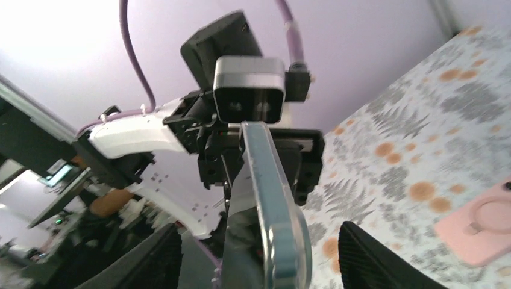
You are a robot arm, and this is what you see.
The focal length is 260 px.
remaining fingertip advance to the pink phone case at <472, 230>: 210 millimeters
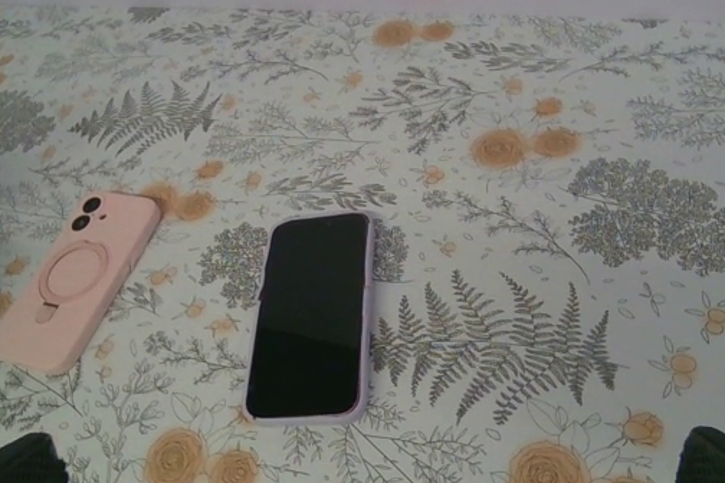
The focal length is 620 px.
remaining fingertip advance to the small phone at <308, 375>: 228 millimeters
